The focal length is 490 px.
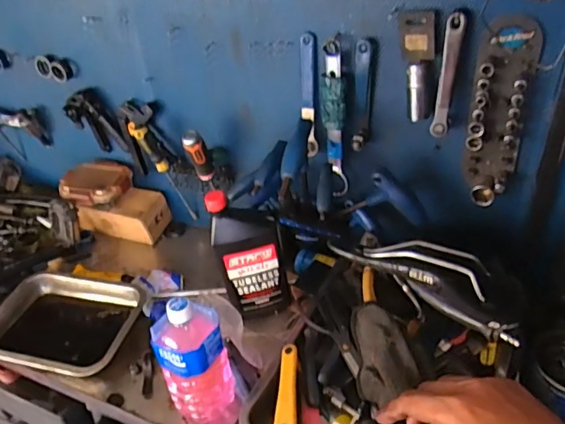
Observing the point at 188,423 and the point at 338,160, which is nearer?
the point at 188,423

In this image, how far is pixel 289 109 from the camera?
0.81m

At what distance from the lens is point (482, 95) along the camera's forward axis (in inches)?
24.94

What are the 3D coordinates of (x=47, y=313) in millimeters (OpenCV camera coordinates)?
(-746, 323, 1559)

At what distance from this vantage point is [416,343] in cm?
62.3

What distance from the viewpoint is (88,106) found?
3.137 feet

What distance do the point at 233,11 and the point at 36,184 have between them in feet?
2.48

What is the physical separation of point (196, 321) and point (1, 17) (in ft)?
2.46

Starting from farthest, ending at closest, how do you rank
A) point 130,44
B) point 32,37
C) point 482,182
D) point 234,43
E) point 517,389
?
point 32,37
point 130,44
point 234,43
point 482,182
point 517,389

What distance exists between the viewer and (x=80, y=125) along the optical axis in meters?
0.99

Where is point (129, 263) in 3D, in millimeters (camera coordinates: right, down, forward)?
(-323, 109, 1030)

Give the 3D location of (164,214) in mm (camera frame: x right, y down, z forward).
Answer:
(-253, 6, 1054)

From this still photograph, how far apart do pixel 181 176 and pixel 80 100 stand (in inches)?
9.50

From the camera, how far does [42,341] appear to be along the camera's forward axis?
1.55 meters

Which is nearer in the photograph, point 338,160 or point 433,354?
point 433,354

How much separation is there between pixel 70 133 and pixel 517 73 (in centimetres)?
89.6

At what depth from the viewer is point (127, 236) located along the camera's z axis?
1.05 meters

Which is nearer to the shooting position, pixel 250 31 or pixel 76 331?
pixel 250 31

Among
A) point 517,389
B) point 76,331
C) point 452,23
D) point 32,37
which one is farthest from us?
point 76,331

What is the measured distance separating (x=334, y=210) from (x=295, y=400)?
0.34 m

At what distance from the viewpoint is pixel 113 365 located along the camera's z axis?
809 millimetres

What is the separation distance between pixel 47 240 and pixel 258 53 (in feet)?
2.07

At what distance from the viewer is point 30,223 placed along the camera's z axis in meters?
1.15
